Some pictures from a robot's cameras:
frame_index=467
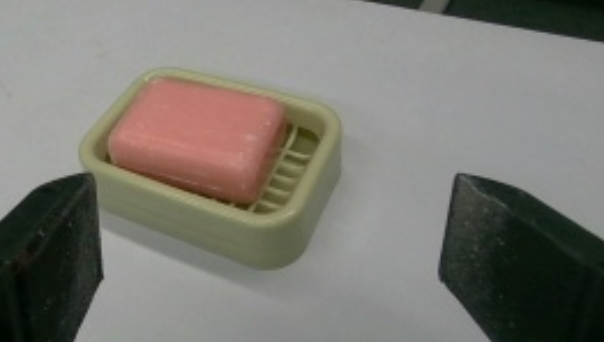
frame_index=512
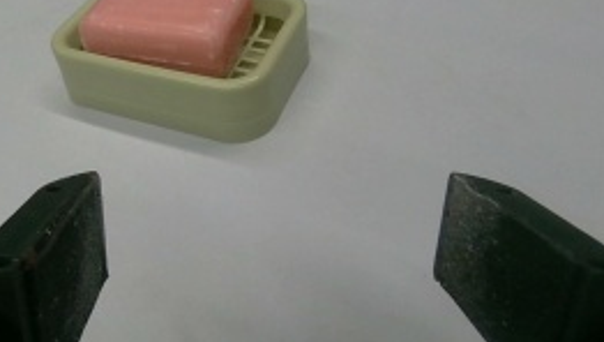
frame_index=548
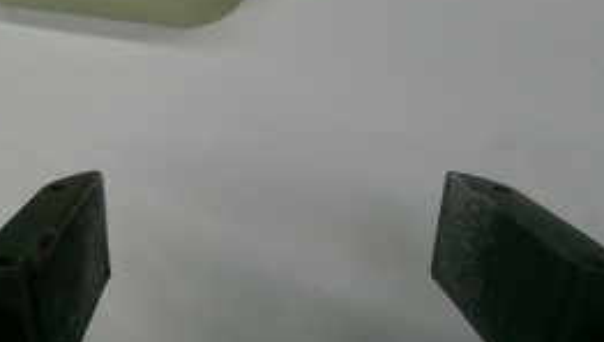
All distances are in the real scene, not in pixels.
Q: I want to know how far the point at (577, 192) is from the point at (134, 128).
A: roughly 132mm
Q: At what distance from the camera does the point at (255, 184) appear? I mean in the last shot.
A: roughly 150mm
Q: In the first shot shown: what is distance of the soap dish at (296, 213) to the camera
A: roughly 219mm
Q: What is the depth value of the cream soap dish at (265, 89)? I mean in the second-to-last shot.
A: roughly 229mm
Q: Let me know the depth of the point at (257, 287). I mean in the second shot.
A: roughly 193mm
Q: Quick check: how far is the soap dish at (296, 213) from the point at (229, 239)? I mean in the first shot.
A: roughly 34mm
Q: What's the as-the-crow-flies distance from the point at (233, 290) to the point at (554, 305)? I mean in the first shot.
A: roughly 169mm
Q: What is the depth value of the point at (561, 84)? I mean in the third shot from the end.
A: roughly 322mm
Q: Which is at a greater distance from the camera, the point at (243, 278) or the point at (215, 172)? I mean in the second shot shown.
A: the point at (215, 172)
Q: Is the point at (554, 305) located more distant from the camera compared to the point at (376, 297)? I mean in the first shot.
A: no
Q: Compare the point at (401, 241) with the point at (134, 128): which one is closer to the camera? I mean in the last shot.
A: the point at (401, 241)
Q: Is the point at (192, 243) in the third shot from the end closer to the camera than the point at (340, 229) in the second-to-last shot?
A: no
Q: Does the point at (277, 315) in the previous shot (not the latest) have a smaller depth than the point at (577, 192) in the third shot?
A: no
